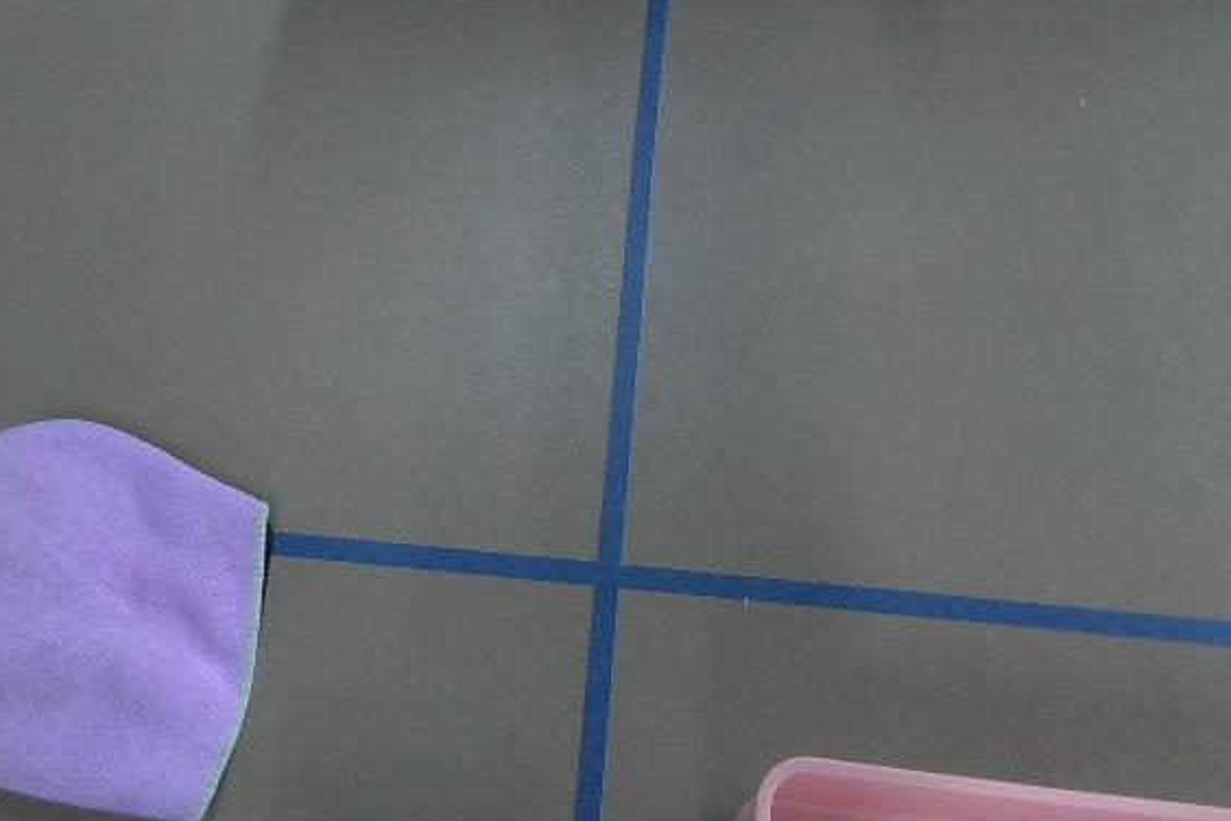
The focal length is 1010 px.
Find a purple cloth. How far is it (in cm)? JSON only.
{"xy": [79, 597], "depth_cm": 38.9}
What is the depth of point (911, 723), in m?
0.394
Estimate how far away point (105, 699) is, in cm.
38.1
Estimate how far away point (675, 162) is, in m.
0.487
